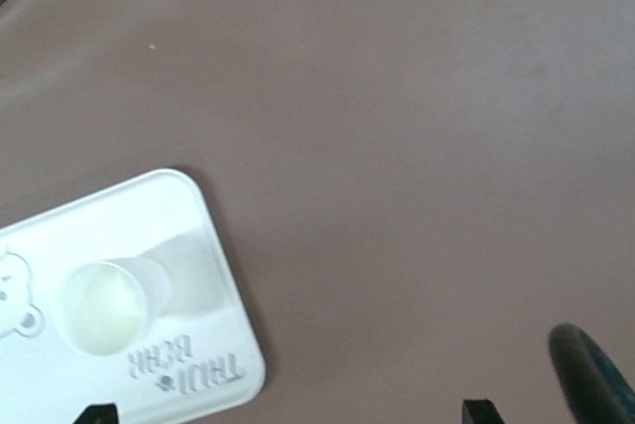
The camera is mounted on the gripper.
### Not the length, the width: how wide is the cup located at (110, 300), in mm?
Roughly 97mm

